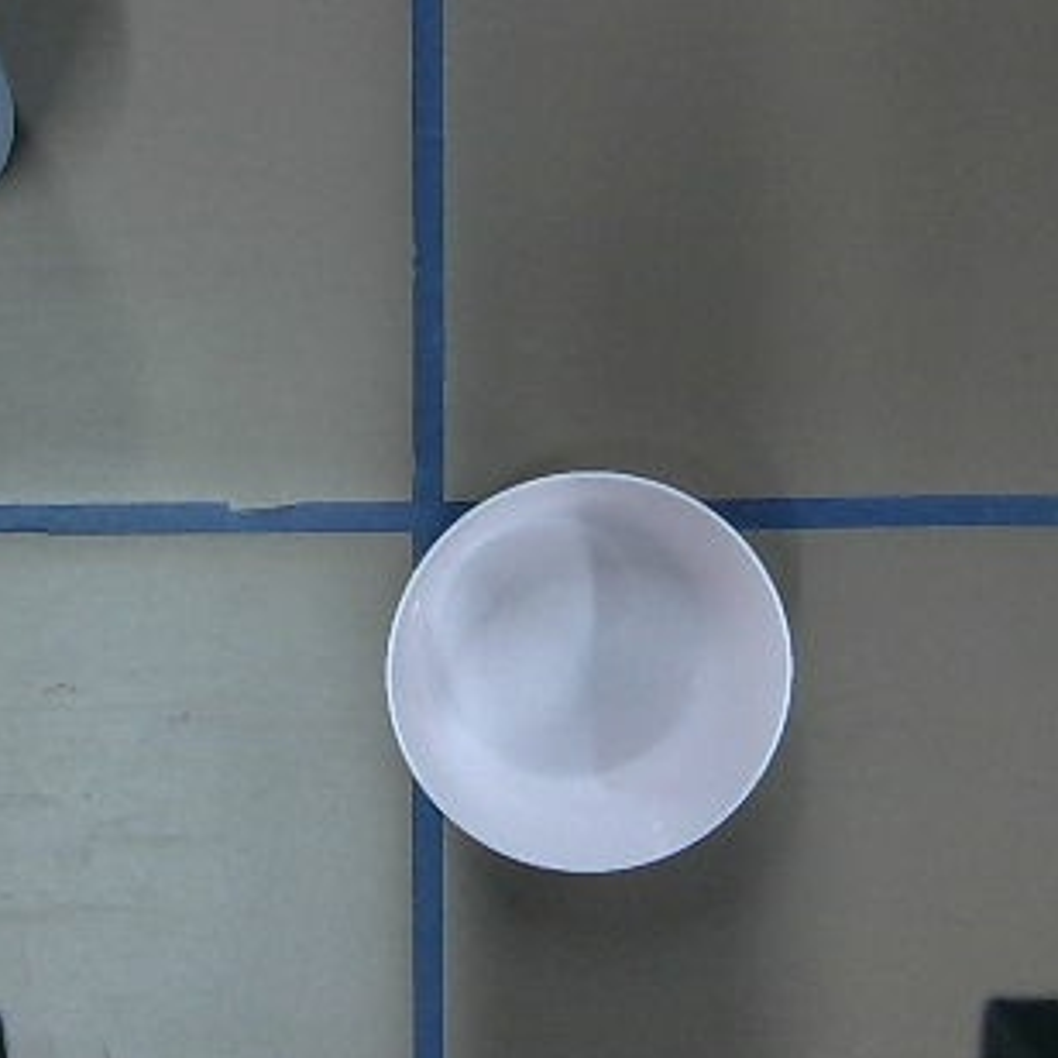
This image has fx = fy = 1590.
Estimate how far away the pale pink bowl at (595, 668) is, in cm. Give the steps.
Actual size ≈ 12.2 cm
Edges: (386, 673), (795, 673)
Size in the image = 795 - 386 = 409 px
Depth = focal length × actual size / size in the image = 1590 × 12.2 / 409 = 47.4 cm
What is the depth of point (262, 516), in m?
0.507
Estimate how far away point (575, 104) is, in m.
0.496
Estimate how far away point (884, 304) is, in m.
0.501
